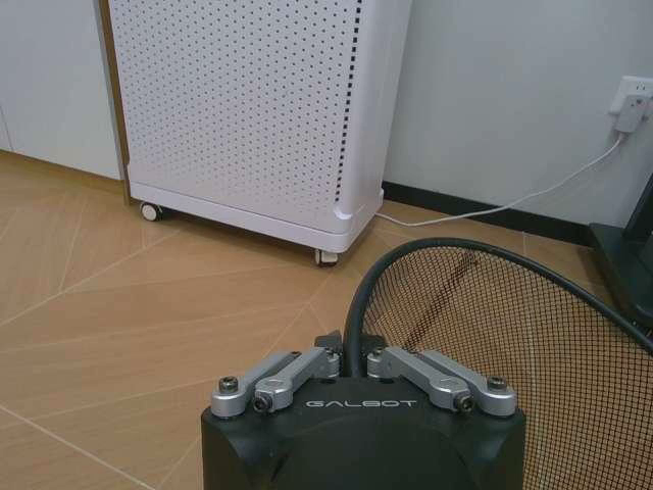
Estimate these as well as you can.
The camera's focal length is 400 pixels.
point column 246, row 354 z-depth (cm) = 62.7
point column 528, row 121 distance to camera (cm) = 105.4
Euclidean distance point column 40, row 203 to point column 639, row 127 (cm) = 151.4
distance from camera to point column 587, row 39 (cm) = 93.7
